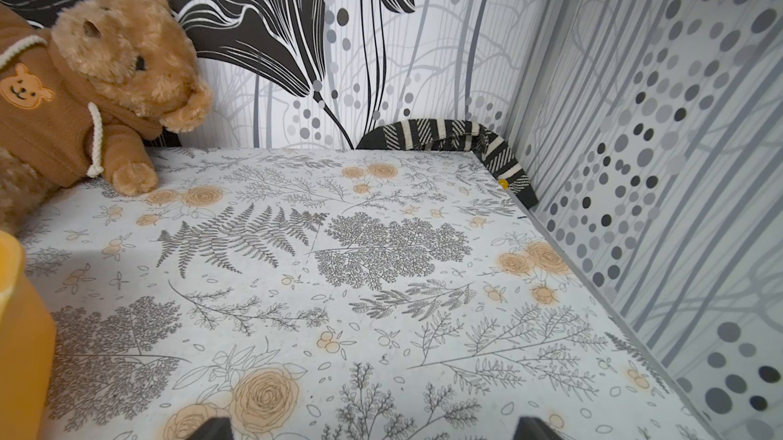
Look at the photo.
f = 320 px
To line the gripper up with the yellow box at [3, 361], it needs to move 17.3 centimetres to the left.
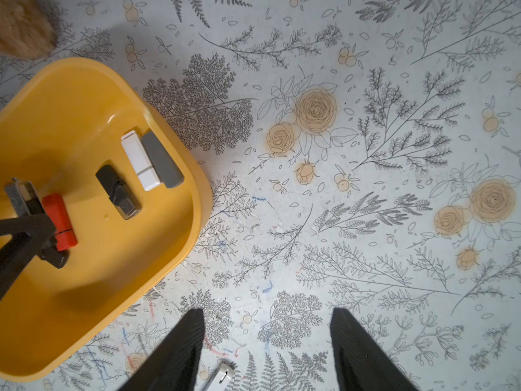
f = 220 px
To line the gripper up with the whitish usb flash drive, it needs to move 13.4 centimetres to the left.
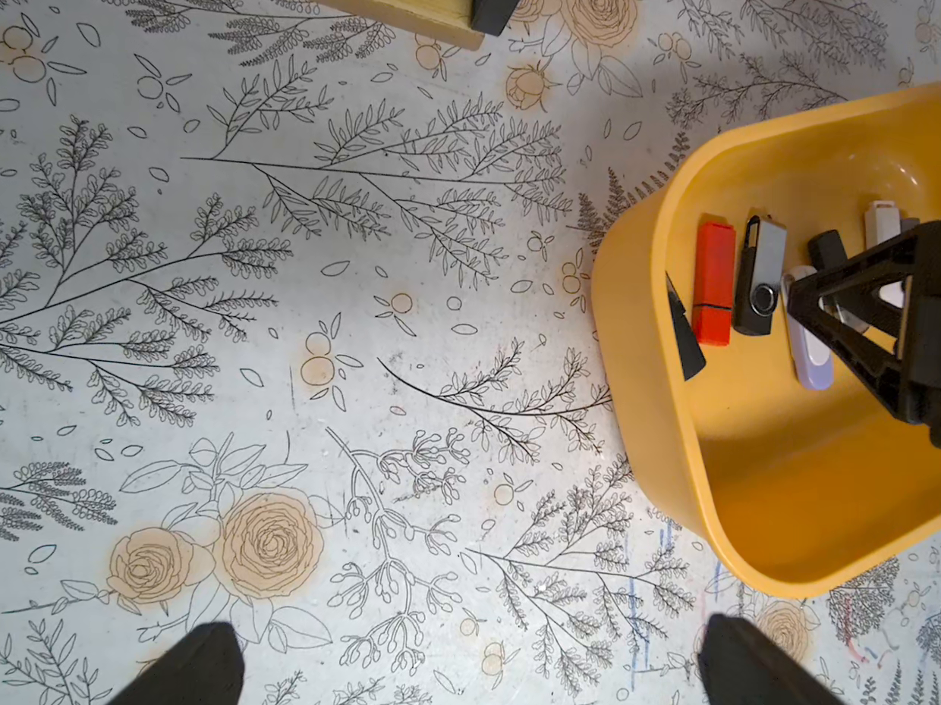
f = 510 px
To line the gripper up with the whitish usb flash drive at [810, 353], it needs to move 17.7 centimetres to the right.
